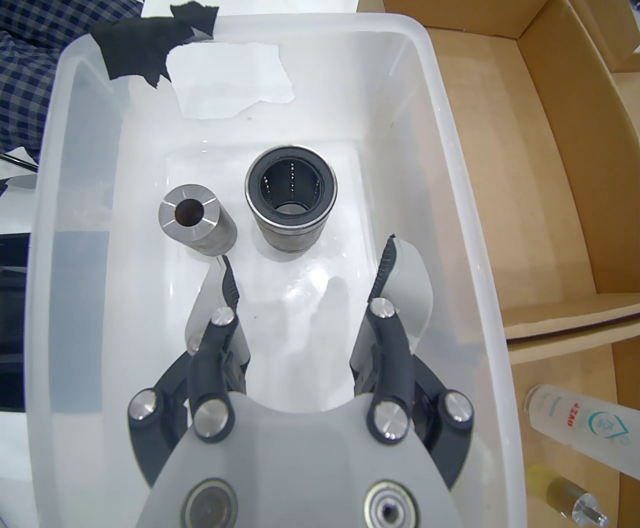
Operator: Camera-to-surface at (72, 32) range?
Robot: 12.8 inches
Operator: Pick the nearer of the surface at (483, 413) and the steel cylinder at (196, 217).
Robot: The surface at (483, 413)
Operator: What depth does the camera see the surface at (347, 377) at?
Robot: 7.1 inches
Operator: I wonder if the surface at (298, 30) is further away from the camera than the surface at (226, 147).
Robot: No
Operator: How far off is the bearing at (291, 197) from whoever took this picture?
Robot: 6.9 inches
Operator: What is the true 3D distance from the steel cylinder at (196, 217) to the bearing at (291, 197)?
Robot: 2.6 inches
